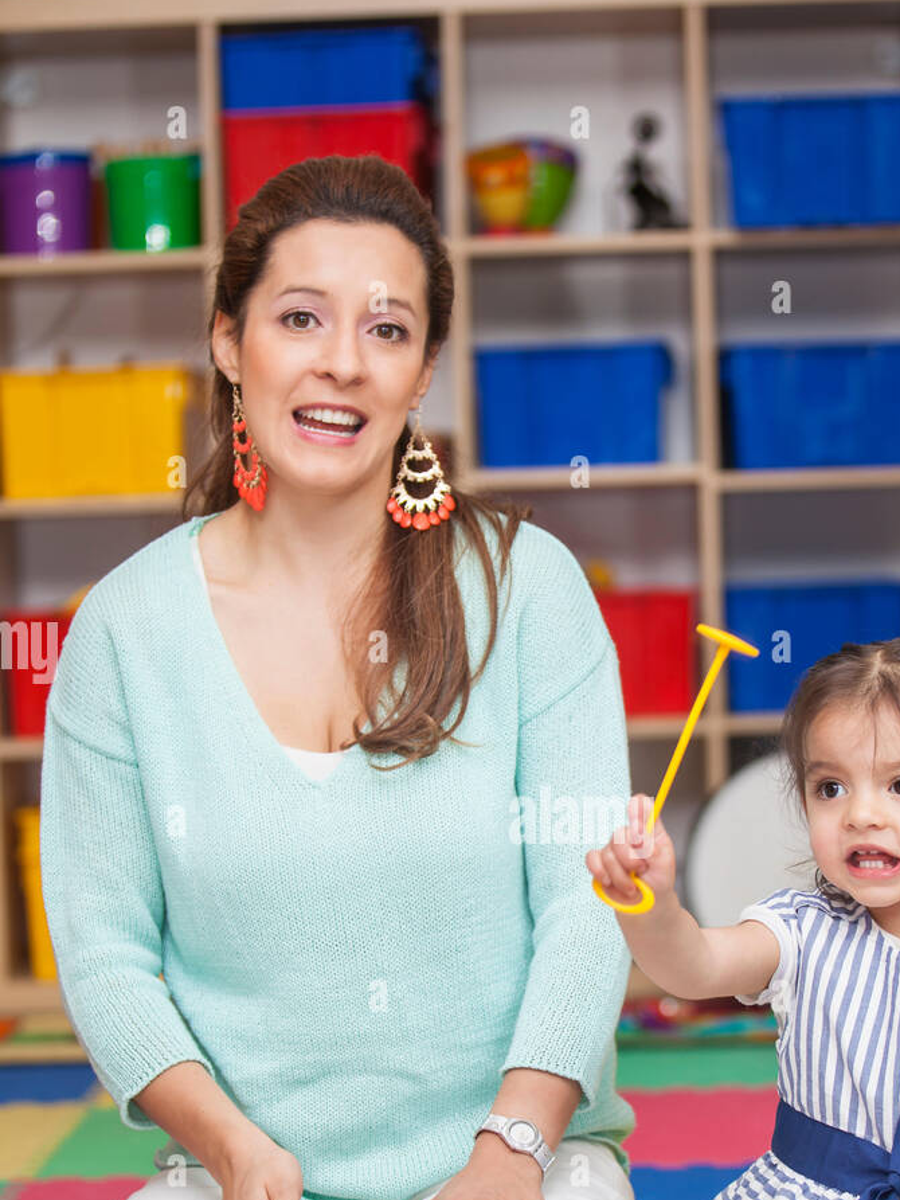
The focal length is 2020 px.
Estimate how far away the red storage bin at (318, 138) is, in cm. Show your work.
Opposite edges: (222, 172), (432, 156)
Actual span ≈ 37.2 cm
Span in the image = √((432 - 222)² + (172 - 156)²) = 211 px
Depth = focal length · actual span / span in the image = 2020 · 37.2 / 211 = 356.1 cm
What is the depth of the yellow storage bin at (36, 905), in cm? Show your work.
Opposite edges: (24, 807), (43, 980)
Actual span ≈ 32.5 cm
Span in the image = √((43 - 24)² + (980 - 807)²) = 174 px
Depth = focal length · actual span / span in the image = 2020 · 32.5 / 174 = 377.3 cm
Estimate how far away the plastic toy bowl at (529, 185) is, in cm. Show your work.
Opposite edges: (467, 182), (576, 182)
Actual span ≈ 19.7 cm
Span in the image = 576 - 467 = 109 px
Depth = focal length · actual span / span in the image = 2020 · 19.7 / 109 = 365.1 cm
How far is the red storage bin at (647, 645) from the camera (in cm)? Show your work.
Opposite edges: (647, 589), (647, 717)
Actual span ≈ 23.2 cm
Span in the image = 717 - 589 = 128 px
Depth = focal length · actual span / span in the image = 2020 · 23.2 / 128 = 366.1 cm
